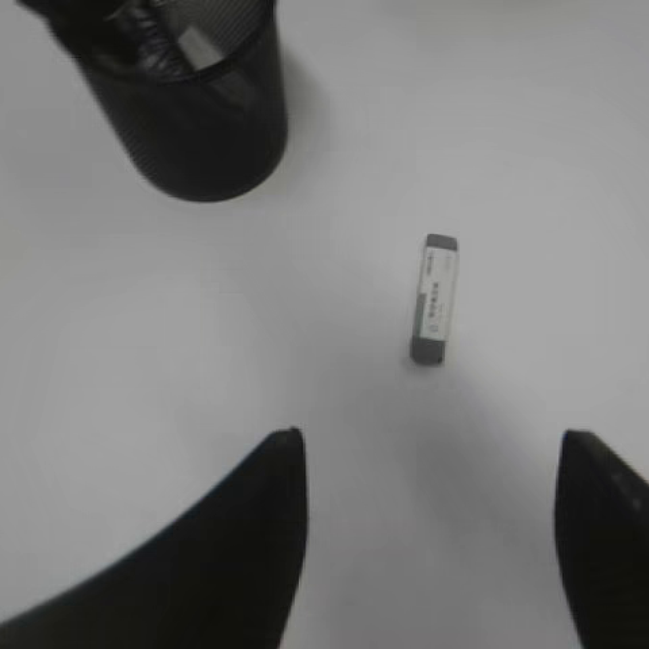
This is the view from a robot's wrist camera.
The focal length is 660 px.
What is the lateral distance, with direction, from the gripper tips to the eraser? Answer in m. 0.006 m to the right
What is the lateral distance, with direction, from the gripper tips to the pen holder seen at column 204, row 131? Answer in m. 0.090 m to the left
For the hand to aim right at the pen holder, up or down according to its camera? up
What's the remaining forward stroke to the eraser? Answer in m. 0.198 m
